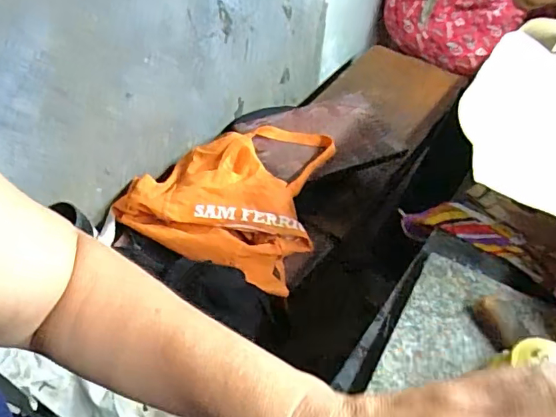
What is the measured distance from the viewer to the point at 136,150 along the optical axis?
832mm

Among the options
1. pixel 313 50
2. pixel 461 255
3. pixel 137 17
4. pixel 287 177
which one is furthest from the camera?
pixel 313 50

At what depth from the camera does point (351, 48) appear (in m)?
1.282

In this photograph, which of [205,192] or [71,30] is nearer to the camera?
[71,30]

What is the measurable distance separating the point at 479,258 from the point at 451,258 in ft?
0.123

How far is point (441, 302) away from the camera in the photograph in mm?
549

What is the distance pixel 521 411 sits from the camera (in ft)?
0.754

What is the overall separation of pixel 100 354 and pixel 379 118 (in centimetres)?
80.7

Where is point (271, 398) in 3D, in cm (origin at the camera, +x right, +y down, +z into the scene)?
(-0.4, 9.9, 26.5)

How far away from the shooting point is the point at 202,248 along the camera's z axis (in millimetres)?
750

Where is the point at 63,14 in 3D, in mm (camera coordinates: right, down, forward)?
(-259, -235, 590)

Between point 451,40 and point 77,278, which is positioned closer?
point 77,278

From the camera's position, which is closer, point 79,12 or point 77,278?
point 77,278

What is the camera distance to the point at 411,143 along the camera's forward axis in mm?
1060

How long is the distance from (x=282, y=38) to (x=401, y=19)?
39.8 centimetres

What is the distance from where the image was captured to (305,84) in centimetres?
120.7

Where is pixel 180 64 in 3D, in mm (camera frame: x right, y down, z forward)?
(-162, -237, 823)

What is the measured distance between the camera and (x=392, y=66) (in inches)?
48.58

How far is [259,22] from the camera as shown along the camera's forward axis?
37.28 inches

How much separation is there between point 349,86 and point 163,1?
0.575 m

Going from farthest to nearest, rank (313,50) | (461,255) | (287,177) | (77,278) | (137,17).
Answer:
(313,50) > (287,177) > (137,17) > (461,255) > (77,278)

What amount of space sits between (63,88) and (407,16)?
90.5 centimetres

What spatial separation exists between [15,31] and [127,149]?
28.3 cm
